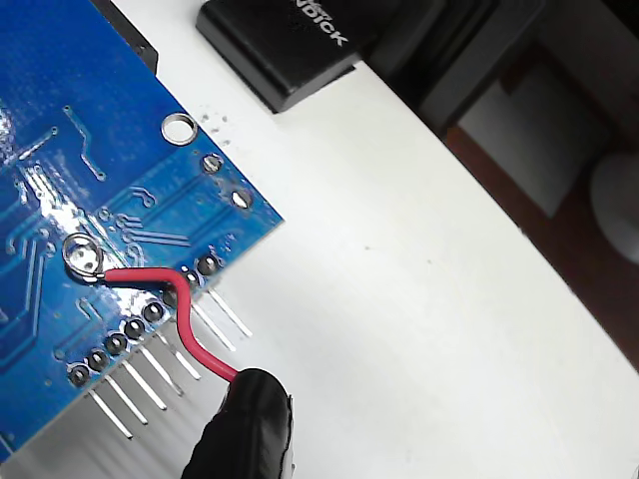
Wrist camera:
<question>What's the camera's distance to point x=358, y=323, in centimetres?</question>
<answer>It's about 21.7cm away.</answer>
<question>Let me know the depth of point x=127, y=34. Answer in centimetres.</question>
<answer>About 14.9cm.</answer>
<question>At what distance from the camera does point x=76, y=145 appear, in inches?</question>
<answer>5.2in or so.</answer>
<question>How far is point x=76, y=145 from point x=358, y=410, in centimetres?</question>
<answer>It comes to 12.1cm.</answer>
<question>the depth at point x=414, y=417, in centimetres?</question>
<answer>It's roughly 21.2cm from the lens.</answer>
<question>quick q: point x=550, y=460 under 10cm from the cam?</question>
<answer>No</answer>
